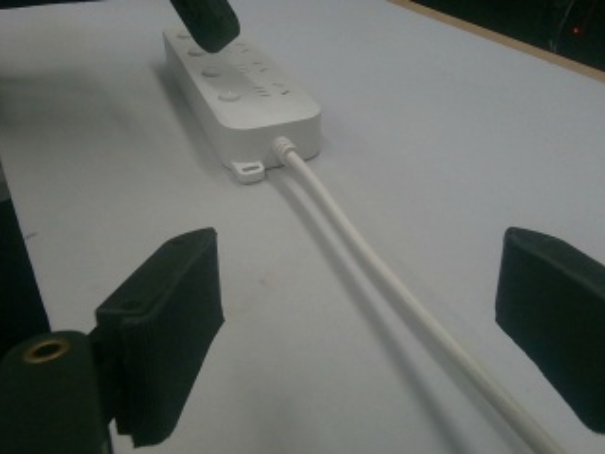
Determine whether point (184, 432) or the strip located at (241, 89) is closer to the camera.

point (184, 432)

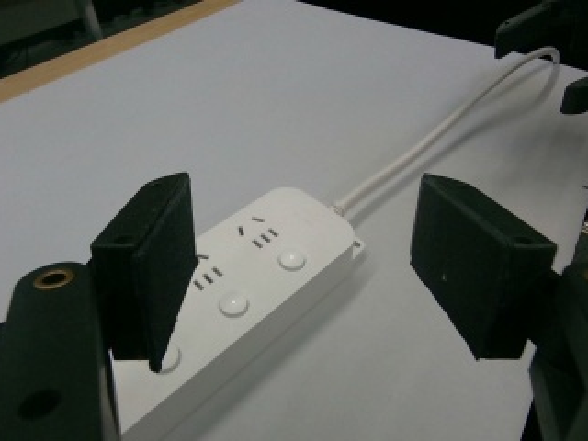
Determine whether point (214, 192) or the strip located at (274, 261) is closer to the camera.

strip located at (274, 261)

